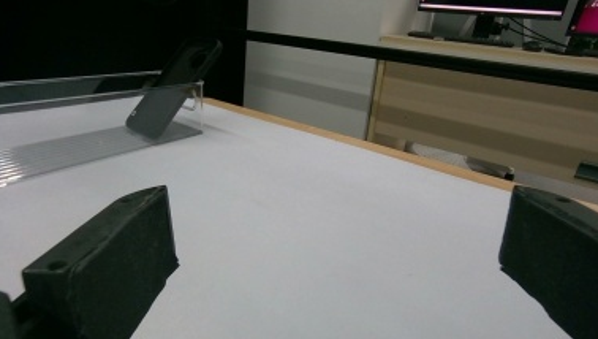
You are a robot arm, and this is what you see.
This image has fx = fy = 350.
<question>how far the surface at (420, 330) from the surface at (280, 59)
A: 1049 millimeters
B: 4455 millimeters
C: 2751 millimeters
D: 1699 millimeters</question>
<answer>D: 1699 millimeters</answer>
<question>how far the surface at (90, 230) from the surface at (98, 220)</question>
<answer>4 millimeters.</answer>
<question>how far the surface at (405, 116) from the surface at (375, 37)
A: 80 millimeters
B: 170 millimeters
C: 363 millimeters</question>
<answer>C: 363 millimeters</answer>
